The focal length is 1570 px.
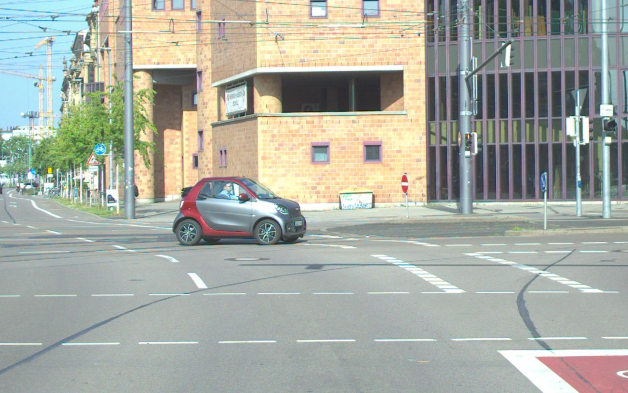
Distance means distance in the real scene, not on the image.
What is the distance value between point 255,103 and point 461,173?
1146cm

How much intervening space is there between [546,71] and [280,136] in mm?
12517

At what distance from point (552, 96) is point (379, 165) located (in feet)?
31.6

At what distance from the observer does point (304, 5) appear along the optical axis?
72361 millimetres

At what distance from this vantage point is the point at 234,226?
35.2 metres

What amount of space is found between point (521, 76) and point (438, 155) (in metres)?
5.31

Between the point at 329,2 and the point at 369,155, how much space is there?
745cm

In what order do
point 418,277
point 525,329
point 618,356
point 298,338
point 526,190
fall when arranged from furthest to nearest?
point 526,190 → point 418,277 → point 525,329 → point 298,338 → point 618,356

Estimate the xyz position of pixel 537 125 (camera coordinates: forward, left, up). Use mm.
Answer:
(70118, -9991, 3144)

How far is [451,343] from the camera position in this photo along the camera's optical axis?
14.1 meters

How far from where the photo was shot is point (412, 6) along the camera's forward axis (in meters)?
72.0

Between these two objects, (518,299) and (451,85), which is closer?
(518,299)

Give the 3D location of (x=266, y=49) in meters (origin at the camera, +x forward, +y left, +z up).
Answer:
(73.61, 2.25, 6.83)

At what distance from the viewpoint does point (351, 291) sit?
20406mm

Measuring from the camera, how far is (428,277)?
75.8ft

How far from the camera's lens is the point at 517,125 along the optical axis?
2879 inches

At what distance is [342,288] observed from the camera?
20.9m

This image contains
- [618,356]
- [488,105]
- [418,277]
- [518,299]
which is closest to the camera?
[618,356]

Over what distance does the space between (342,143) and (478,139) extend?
397 inches

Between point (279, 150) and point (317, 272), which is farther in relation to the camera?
point (279, 150)

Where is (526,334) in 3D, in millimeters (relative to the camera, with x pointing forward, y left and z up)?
(14887, -2020, -1301)

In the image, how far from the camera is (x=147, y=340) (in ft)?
47.3

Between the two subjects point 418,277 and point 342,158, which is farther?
point 342,158
